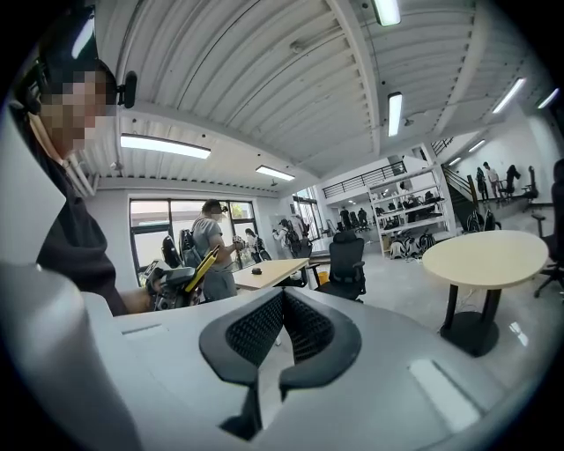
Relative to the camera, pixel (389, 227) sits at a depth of 287.7 cm.
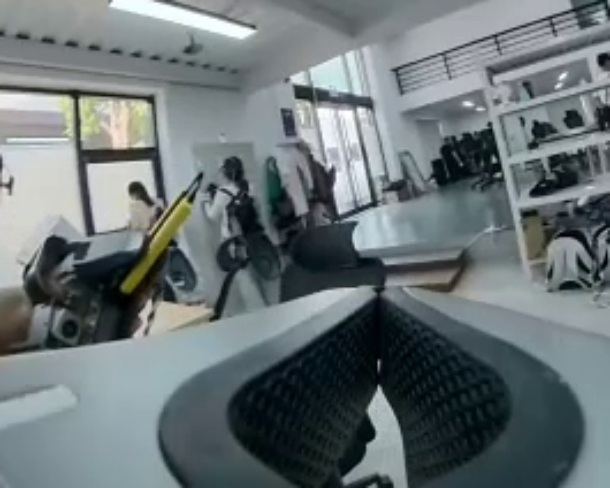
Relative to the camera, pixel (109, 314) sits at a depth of 33.3 cm.
